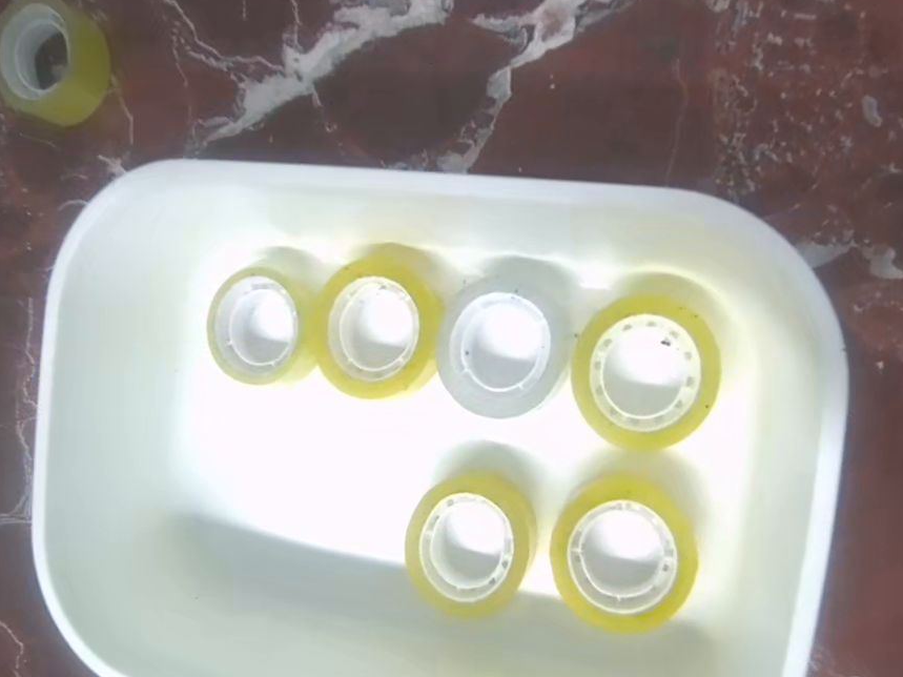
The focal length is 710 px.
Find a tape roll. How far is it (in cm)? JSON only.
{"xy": [52, 58], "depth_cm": 31.1}
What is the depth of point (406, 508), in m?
0.276
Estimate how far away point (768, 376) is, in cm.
23.2
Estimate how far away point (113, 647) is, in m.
0.241
